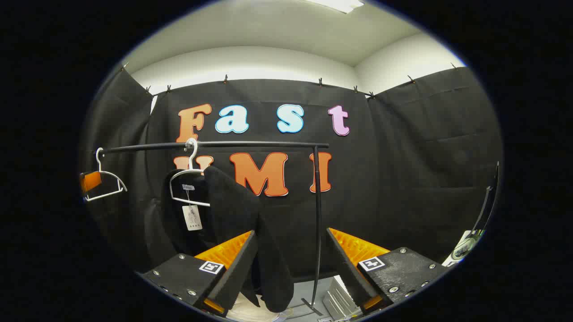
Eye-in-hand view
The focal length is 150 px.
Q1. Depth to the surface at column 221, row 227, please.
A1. 27.3cm.

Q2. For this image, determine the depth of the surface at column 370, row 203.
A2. 108.6cm.

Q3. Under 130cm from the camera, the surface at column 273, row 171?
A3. Yes.

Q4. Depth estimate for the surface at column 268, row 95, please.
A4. 100.5cm.

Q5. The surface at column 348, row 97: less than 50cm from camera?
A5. No.

